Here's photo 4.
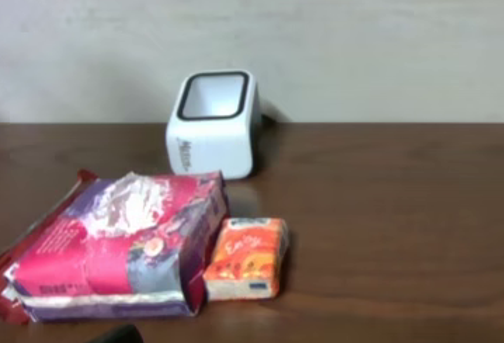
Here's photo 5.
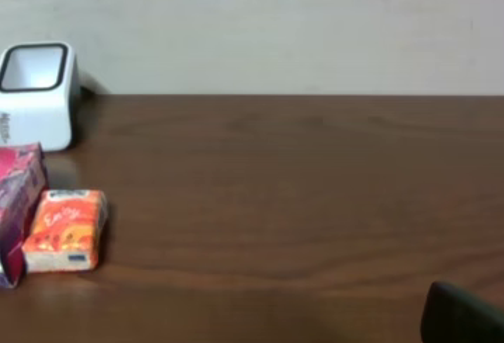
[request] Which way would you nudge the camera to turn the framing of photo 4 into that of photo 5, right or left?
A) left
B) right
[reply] B)
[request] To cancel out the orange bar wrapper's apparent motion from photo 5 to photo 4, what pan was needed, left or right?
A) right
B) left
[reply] A)
